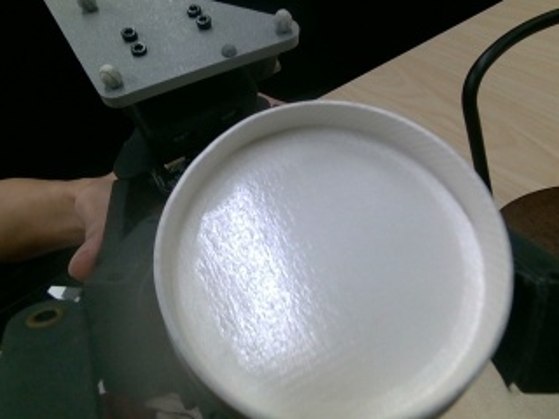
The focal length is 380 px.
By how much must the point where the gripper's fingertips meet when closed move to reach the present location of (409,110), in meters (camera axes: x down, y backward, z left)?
(-0.108, -0.278, -0.125)

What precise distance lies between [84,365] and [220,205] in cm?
3.7

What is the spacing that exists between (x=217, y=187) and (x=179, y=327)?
0.03m

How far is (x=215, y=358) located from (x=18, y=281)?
41.1 cm

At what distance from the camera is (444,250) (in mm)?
73

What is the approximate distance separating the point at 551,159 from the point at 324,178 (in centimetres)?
27.0

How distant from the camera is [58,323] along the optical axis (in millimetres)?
61

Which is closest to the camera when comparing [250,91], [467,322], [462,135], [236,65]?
[467,322]

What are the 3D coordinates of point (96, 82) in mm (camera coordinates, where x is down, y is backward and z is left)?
(-39, -116, 56)

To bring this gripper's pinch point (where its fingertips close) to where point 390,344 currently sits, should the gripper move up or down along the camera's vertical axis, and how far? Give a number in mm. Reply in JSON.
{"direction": "down", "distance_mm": 17}

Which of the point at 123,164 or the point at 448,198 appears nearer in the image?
the point at 448,198

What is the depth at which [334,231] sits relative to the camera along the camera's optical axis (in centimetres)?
7.5

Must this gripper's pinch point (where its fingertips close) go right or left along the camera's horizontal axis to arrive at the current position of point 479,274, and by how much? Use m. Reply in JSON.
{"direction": "right", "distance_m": 0.028}

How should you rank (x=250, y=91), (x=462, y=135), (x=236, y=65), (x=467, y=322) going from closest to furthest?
(x=467, y=322)
(x=236, y=65)
(x=250, y=91)
(x=462, y=135)

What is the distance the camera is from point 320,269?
0.235 feet

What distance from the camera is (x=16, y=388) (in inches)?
1.95

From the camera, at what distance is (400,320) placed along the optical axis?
68 mm

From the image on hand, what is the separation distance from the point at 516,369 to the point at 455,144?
28.6 cm

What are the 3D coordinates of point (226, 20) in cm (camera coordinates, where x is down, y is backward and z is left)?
(-6.4, -12.7, 1.8)

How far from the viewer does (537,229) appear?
226mm

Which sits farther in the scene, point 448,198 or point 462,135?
point 462,135

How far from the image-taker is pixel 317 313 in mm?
69

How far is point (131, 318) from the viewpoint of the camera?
0.07 metres

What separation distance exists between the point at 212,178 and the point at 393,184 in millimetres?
38

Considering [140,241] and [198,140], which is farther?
[198,140]

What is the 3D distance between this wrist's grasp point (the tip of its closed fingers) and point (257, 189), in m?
0.04

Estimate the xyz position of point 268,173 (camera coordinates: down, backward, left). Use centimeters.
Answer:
(-0.7, -7.9, 0.2)
